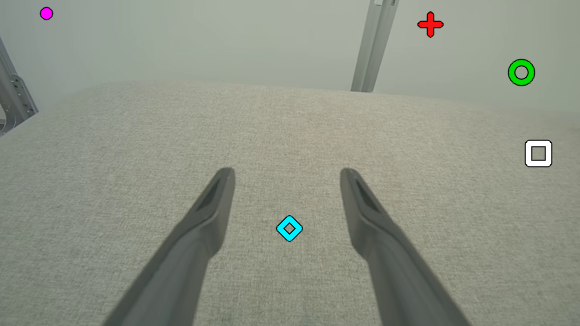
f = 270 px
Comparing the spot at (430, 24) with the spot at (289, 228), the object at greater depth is the spot at (430, 24).
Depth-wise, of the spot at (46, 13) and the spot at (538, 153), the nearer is the spot at (538, 153).
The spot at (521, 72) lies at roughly 74.2 cm from the camera.
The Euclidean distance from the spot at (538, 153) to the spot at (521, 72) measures 61.0 cm.
